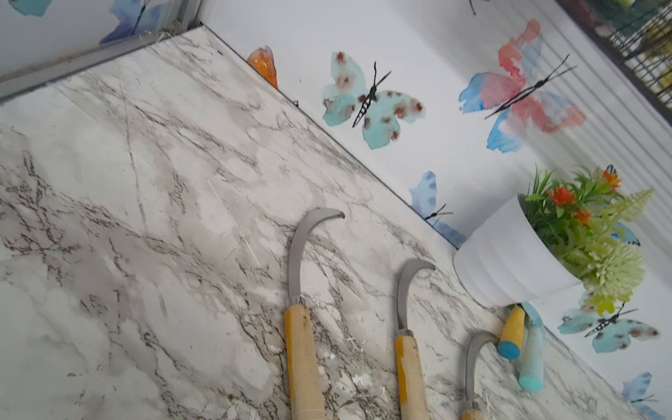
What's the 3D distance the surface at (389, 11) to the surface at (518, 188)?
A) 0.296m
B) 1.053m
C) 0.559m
A
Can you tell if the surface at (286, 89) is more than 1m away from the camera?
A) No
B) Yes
A
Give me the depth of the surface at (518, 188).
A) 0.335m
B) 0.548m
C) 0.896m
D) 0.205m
B
